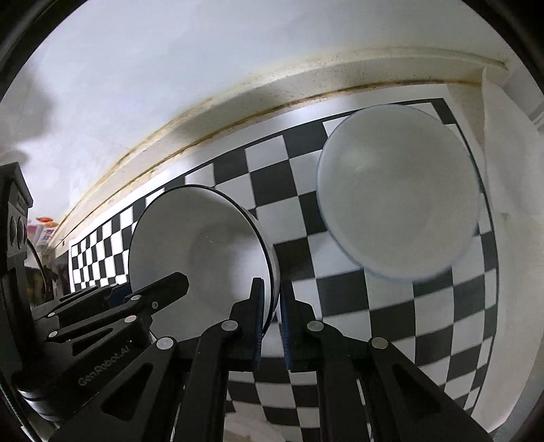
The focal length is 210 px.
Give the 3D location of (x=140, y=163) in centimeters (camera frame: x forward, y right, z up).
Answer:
(25.6, -19.0, 9.7)

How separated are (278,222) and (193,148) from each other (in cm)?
15.3

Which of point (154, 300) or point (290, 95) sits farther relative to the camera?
point (290, 95)

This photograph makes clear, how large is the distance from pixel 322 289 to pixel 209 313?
10.1 centimetres

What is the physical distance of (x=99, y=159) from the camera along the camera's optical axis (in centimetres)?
22.3

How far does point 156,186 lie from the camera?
0.268 metres

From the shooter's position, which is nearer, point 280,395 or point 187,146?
point 280,395

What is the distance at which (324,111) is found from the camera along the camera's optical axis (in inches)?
7.36

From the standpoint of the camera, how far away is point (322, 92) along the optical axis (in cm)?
18.5

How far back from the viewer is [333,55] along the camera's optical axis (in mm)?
142

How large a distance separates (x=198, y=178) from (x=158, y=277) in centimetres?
13.4

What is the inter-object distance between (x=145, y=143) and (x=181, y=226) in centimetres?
16.6

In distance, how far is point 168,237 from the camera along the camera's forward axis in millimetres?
149

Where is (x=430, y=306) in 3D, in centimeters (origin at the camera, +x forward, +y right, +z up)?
(14.0, 14.5, -7.0)

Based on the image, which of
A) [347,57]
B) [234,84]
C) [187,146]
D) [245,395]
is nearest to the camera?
[347,57]

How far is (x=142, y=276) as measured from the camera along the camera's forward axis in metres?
0.139

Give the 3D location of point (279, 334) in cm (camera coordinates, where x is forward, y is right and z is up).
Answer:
(19.1, 0.9, -10.4)

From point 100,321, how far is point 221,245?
0.106 meters

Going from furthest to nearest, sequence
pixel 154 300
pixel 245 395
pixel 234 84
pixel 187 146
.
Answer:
pixel 187 146
pixel 245 395
pixel 234 84
pixel 154 300

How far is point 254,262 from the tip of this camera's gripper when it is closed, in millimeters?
33

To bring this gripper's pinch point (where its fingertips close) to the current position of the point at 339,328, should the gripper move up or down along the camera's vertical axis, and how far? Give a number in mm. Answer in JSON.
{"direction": "down", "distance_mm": 55}

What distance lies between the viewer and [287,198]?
0.646 feet

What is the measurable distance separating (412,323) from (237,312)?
162 mm

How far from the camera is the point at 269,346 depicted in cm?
19.3

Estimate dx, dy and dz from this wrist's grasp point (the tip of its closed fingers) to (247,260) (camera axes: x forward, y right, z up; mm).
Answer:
(29, -18, 13)

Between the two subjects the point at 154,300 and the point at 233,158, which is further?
the point at 233,158

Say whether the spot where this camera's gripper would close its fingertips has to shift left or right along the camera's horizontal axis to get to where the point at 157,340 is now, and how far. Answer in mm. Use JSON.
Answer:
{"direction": "left", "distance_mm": 43}
